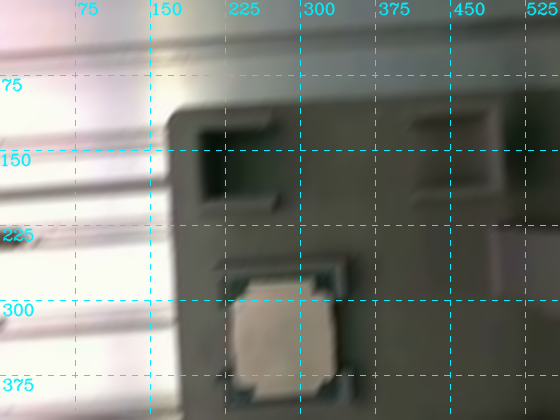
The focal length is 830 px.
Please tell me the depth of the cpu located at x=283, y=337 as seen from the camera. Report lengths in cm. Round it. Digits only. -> 35
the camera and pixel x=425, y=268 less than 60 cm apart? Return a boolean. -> true
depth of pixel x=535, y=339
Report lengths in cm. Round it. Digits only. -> 37
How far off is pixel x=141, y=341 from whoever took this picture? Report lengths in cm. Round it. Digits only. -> 38
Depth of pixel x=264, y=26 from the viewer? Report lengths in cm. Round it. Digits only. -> 37
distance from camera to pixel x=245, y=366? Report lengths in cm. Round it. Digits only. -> 35
